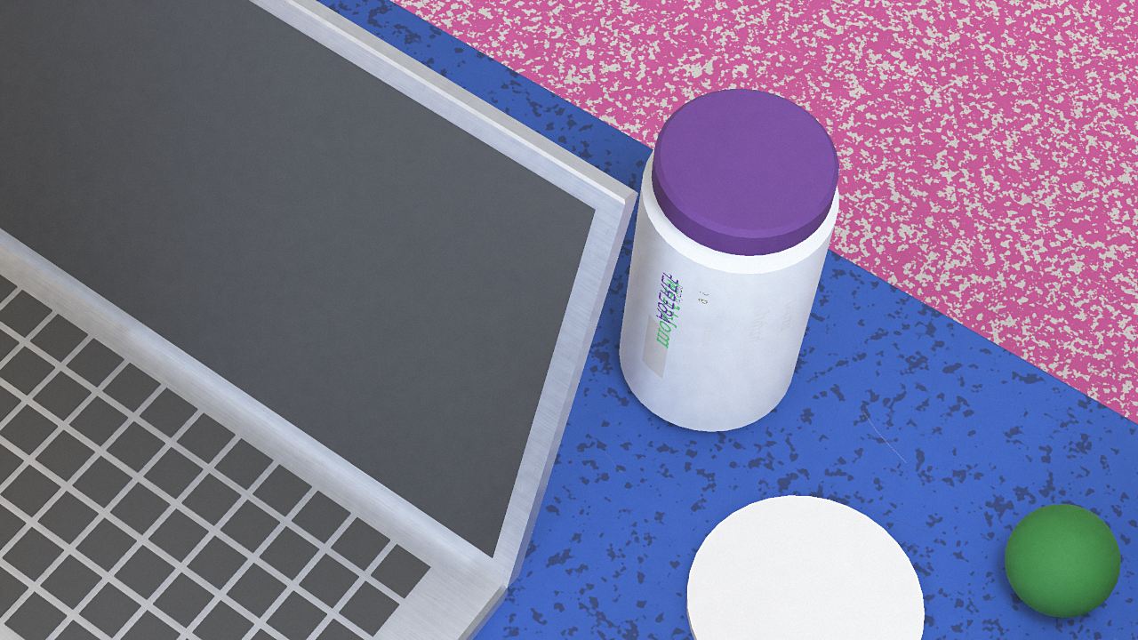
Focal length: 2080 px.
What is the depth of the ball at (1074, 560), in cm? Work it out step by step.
Physical size ≈ 4.2 cm
Endpoints: (1005, 560), (1120, 560)
Size in the image = 1120 - 1005 = 115 px
Distance from the camera = focal length · physical size / size in the image = 2080 · 4.2 / 115 = 76.0 cm
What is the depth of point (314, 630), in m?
0.77
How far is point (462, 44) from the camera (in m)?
0.93
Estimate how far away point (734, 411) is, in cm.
81.4
